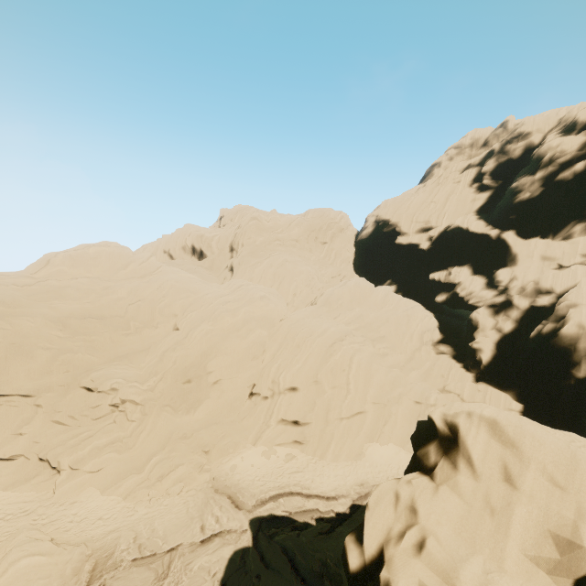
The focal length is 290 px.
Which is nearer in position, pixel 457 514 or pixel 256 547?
pixel 457 514

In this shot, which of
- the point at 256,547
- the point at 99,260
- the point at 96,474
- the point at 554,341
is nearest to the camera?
the point at 256,547

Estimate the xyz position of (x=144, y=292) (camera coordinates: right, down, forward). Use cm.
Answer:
(-1372, -4, 2702)

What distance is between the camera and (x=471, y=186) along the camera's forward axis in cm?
4100

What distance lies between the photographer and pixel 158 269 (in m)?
30.5

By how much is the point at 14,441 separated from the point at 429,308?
136ft

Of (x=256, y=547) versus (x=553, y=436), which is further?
(x=256, y=547)

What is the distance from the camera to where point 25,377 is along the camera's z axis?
19.0m

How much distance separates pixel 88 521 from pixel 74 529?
654 mm

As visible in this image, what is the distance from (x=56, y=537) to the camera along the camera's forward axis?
48.5 feet

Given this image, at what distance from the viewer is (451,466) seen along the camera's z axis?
7.19 m

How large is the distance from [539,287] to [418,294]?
14.9 meters

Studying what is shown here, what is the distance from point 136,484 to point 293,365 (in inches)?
515

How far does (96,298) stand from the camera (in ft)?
82.9

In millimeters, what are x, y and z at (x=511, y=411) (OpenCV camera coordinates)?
(19832, 10768, 26609)

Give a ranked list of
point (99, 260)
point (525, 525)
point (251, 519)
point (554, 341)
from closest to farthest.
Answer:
point (525, 525)
point (251, 519)
point (554, 341)
point (99, 260)

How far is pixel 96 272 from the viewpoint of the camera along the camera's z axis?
2823cm

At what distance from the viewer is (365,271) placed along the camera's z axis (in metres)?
49.8

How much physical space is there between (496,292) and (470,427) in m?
27.0

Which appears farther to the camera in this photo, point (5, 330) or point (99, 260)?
point (99, 260)

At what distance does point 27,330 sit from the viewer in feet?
66.3

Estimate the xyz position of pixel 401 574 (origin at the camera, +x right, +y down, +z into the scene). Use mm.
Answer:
(2064, 5356, 5574)

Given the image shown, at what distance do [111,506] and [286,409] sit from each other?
41.2 ft
